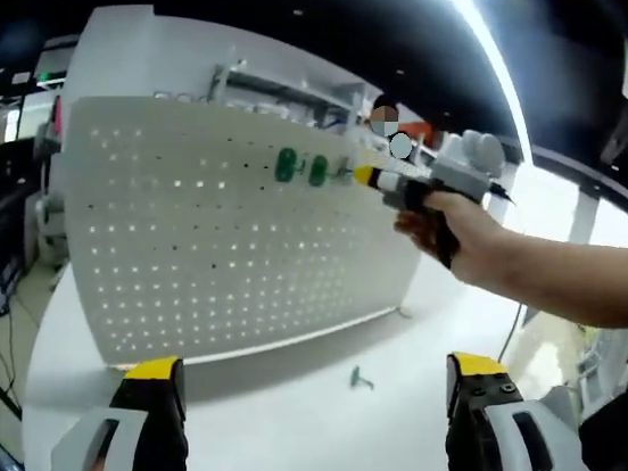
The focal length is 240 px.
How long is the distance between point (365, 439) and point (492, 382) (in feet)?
0.973

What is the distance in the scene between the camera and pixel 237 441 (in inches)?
8.43

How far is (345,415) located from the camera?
0.292 metres

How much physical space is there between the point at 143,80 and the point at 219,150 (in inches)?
104.46

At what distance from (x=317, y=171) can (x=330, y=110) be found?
2994 mm

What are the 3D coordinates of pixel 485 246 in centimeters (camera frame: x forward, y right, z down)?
(18.1, 15.6, 0.8)

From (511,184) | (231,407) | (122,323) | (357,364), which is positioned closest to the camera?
(122,323)

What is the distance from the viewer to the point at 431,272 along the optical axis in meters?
0.993

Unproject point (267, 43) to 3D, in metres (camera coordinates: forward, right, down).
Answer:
(2.216, -0.548, -2.328)

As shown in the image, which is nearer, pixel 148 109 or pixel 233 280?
pixel 148 109

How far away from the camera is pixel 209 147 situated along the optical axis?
23.4cm

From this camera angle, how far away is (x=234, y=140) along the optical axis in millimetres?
246

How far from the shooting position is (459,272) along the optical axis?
8.60 inches

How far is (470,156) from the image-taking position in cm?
20.0

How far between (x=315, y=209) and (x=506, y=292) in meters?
0.268

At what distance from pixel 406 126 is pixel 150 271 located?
14.696 feet

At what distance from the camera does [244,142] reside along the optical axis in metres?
0.254

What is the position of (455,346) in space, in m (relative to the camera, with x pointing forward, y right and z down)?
(0.500, 0.368, 0.282)

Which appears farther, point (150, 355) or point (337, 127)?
point (337, 127)

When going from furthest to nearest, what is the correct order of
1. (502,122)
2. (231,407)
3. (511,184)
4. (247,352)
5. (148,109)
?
(511,184)
(502,122)
(247,352)
(231,407)
(148,109)

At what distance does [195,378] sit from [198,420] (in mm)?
77

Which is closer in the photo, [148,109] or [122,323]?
[148,109]

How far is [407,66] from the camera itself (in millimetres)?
2515
